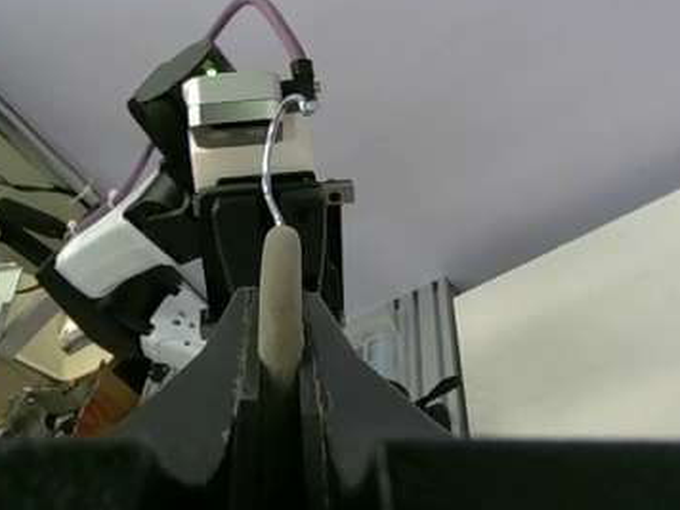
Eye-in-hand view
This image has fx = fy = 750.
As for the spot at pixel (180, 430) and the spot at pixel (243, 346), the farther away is the spot at pixel (243, 346).
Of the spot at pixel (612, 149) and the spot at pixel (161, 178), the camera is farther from the spot at pixel (612, 149).
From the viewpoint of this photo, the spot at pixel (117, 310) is 67.3 centimeters away.
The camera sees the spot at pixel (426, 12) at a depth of 76.7 centimeters.
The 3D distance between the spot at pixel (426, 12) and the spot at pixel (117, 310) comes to 43.0 centimeters.
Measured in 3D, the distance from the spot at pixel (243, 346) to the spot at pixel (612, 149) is 82.5 centimeters.
